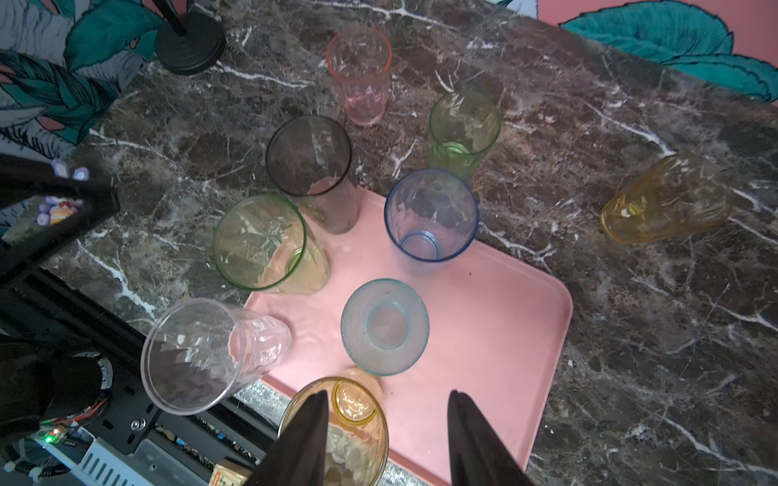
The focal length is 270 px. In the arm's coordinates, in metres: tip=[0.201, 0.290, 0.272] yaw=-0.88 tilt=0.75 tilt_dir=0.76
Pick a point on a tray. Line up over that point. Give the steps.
Tray: pixel (498, 306)
Spot straight below the gripper: (394, 364)
Gap right in the picture ≈ 0.133 m
Gap up in the picture ≈ 0.055 m
Picture right, in the arm's axes = (cos(yaw), sin(yaw)) = (cos(-0.88), sin(-0.88)) = (0.637, -0.771)
Picture up, in the arm's axes = (-sin(yaw), cos(yaw)) = (0.771, 0.637)
Move = gap right · picture right + gap up · picture up = 0.133 · (0.637, -0.771) + 0.055 · (0.771, 0.637) = (0.127, -0.068) m
Target = tip + move = (0.201, 0.290) + (0.127, -0.068) = (0.328, 0.222) m
Distance to move = √(0.127² + (-0.068)²) = 0.144 m
Lined up before moving (within 0.02 m)? 0.144 ≥ 0.02, so no
